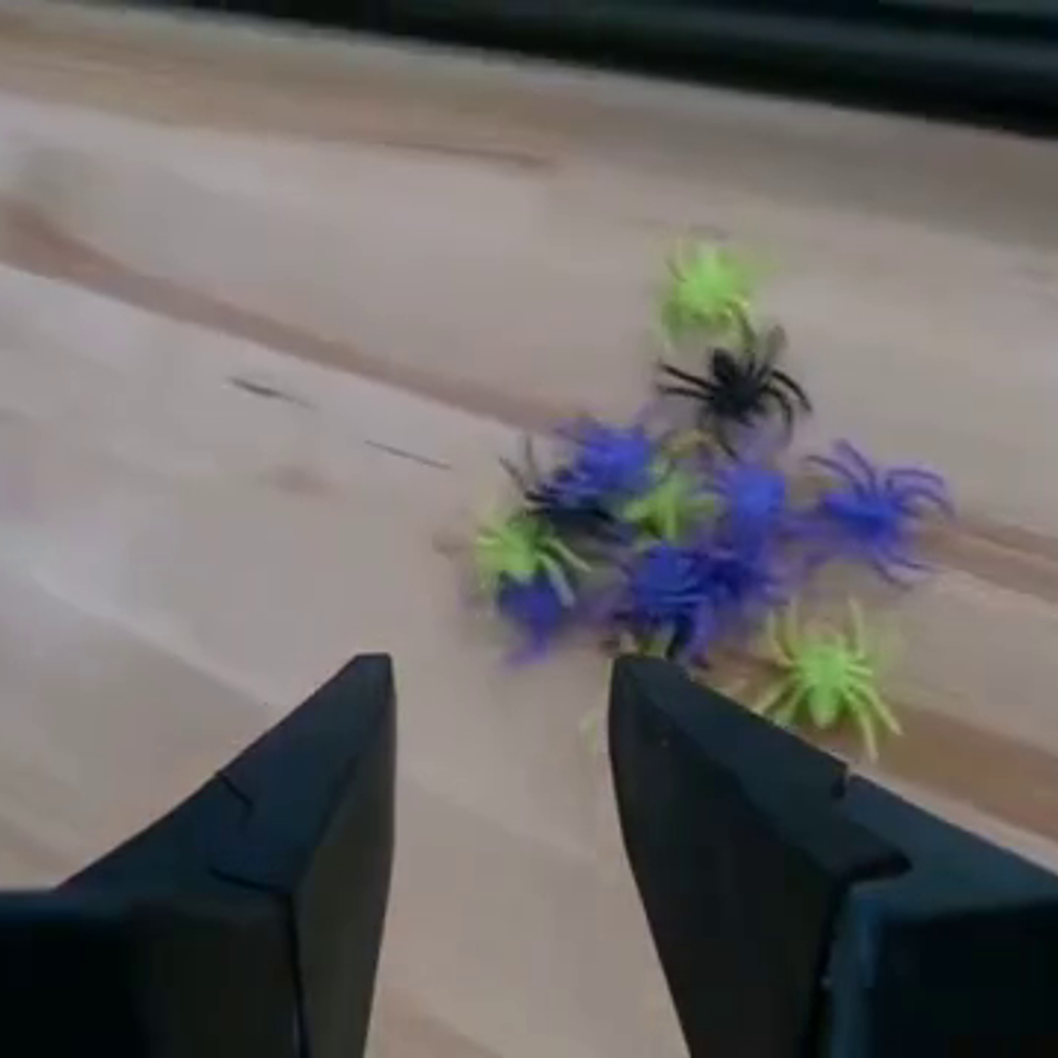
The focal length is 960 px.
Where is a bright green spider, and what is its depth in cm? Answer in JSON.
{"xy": [521, 553], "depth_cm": 22.6}
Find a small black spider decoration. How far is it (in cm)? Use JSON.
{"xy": [745, 392], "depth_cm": 21.7}
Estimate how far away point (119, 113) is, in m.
0.306
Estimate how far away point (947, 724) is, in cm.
19.1
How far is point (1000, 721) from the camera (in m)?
0.187
